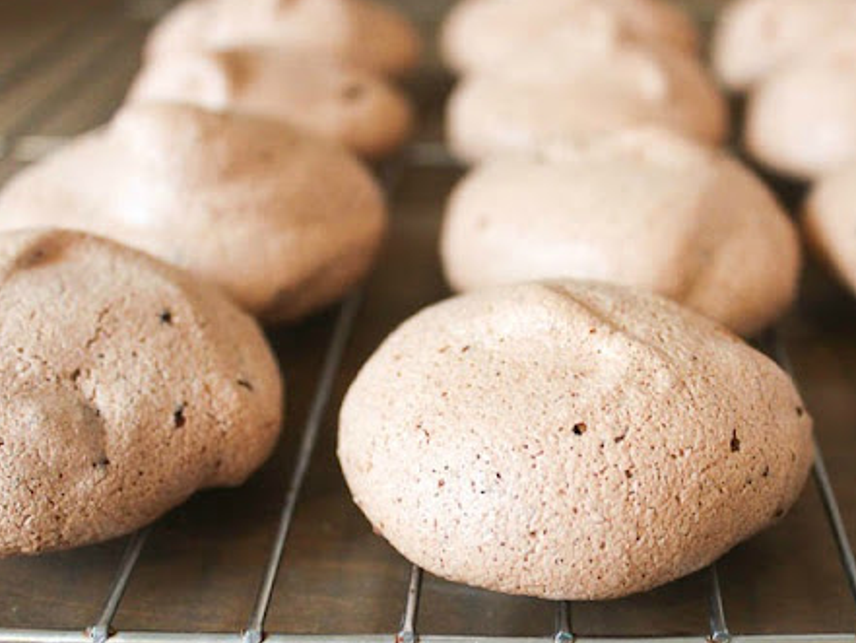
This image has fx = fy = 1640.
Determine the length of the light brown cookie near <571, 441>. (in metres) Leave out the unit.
0.058
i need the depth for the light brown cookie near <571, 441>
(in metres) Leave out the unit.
0.199
